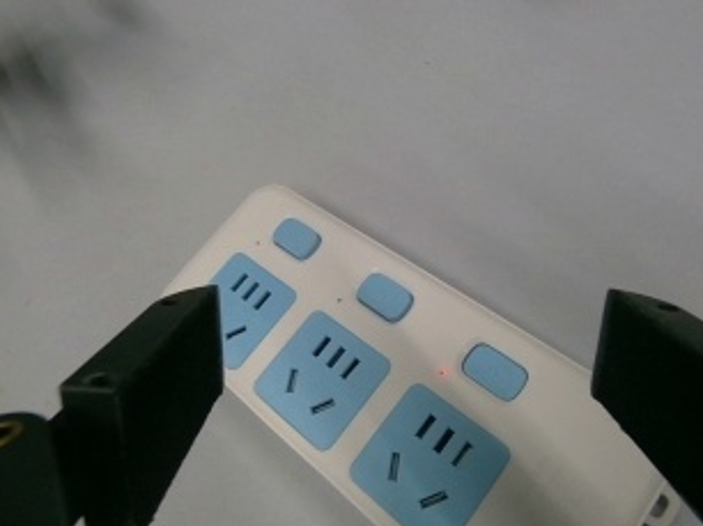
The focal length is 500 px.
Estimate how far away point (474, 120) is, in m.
0.22
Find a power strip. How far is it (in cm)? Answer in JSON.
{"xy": [430, 407], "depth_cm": 14.4}
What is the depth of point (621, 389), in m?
0.09
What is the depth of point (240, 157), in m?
0.25
